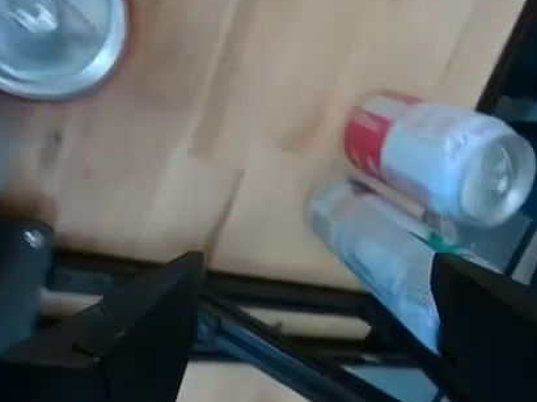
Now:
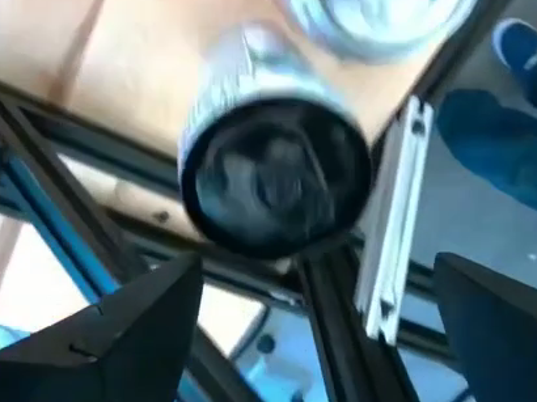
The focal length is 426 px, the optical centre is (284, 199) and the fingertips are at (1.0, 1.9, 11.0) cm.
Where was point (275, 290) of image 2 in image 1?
[365, 354]
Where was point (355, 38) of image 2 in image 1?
[475, 218]
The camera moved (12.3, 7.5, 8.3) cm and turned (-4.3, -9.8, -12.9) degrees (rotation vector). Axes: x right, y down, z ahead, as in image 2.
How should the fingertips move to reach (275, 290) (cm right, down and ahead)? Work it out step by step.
Same point in image 1: (365, 354)
Lens distortion: small
With the camera's turn undone = (365, 354) rotated by (4.3, 9.8, 12.9) degrees = (405, 347)
Shift in x = 405 - 275 = 130 px
Pixels from centre = 405 - 284 = 121 px
Depth = (focal length × move right - pixels from centre × move ahead) / shift = (426 × 12.3 - 121 × 8.3) / 130 = (5239.8 - 1004.3) / 130 = 4235.5 / 130 = 32.6 cm
Right of the camera = (x - centre x) × depth / focal length = (275 - 284) × 32.6 / 426 = -0.7 cm
Down from the camera = (y - centre y) × depth / focal length = (290 - 199) × 32.6 / 426 = 7.0 cm
Offset = (right, down, depth) - fingertips = (-0.7, 7.0, 32.6) - (1.0, 1.9, 11.0) = (-1.7, 5.1, 21.6) cm
Between the fingers? no
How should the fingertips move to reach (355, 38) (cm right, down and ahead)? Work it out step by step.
Same point in image 1: (475, 218)
Lens distortion: small
With the camera's turn undone = (475, 218) rotated by (4.3, 9.8, 12.9) degrees = (562, 241)
Shift in x = 562 - 355 = 207 px
Pixels from centre = 562 - 284 = 278 px
Depth = (focal length × move right - pixels from centre × move ahead) / shift = (426 × 12.3 - 278 × 8.3) / 207 = (5239.8 - 2307.4) / 207 = 2932.4 / 207 = 14.2 cm
Right of the camera = (x - centre x) × depth / focal length = (355 - 284) × 14.2 / 426 = 2.4 cm
Down from the camera = (y - centre y) × depth / focal length = (38 - 199) × 14.2 / 426 = -5.4 cm
Offset = (right, down, depth) - fingertips = (2.4, -5.4, 14.2) - (1.0, 1.9, 11.0) = (1.4, -7.3, 3.2) cm
Between the fingers? no
